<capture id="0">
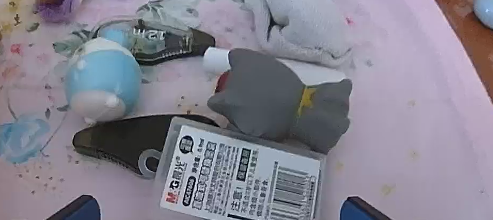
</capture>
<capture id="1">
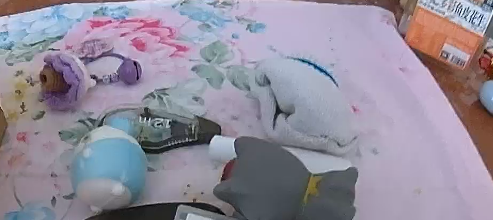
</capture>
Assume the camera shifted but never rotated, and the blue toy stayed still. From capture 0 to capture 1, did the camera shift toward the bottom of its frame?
No

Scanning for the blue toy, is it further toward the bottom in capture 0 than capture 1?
No

